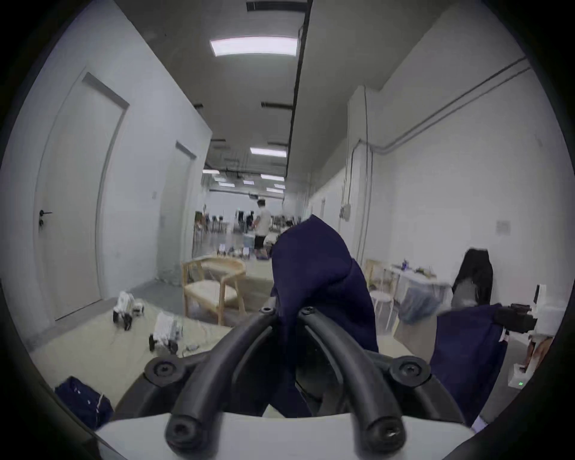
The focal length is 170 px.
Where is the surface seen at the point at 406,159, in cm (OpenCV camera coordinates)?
(236.7, -141.8, 268.1)

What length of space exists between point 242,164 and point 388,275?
28.207 ft

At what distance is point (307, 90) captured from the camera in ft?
13.39

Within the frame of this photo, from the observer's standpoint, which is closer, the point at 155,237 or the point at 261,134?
the point at 155,237

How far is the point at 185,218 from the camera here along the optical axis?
120.96 inches

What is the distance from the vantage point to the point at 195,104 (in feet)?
15.40

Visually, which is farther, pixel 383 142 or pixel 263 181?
pixel 263 181

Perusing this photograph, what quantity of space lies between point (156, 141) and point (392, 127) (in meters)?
4.68

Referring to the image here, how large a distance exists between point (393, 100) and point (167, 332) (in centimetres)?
534.2

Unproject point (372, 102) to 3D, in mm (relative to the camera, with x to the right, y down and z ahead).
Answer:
(2344, -3549, 3458)

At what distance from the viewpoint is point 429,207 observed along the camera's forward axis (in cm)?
205.8

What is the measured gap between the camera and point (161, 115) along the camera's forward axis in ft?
5.24

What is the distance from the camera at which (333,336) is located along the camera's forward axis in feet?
0.22

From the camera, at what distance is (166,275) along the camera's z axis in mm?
2440

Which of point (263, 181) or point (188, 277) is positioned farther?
point (263, 181)

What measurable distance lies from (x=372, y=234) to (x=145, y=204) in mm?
4288

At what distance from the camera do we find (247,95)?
4.49 m

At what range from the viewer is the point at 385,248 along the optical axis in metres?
3.25

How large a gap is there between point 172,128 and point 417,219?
4282mm

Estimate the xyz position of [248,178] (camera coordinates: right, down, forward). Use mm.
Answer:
(-1944, -2597, 8058)

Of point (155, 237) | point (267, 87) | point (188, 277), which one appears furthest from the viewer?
point (267, 87)

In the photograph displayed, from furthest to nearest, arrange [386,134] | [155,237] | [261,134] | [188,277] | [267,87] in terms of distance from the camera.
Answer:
[261,134] > [267,87] > [386,134] > [155,237] > [188,277]

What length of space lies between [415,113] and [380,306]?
3.66 metres
